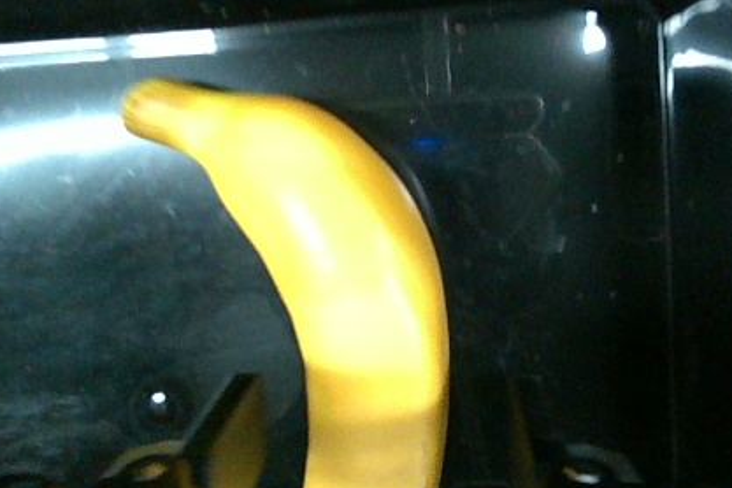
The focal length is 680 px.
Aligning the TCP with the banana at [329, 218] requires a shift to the left.
